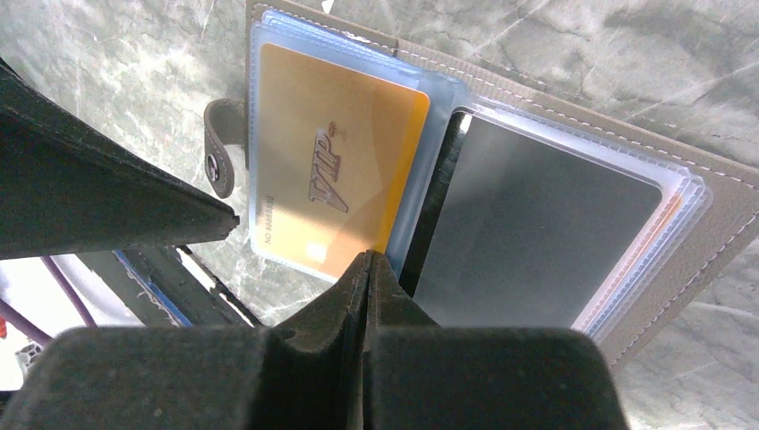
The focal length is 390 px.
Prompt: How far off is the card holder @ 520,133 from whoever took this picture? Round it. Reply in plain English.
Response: Around 10 cm.

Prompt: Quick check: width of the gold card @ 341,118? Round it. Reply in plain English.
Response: I'd say 5 cm.

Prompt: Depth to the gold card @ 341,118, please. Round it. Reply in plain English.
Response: Looks like 12 cm.

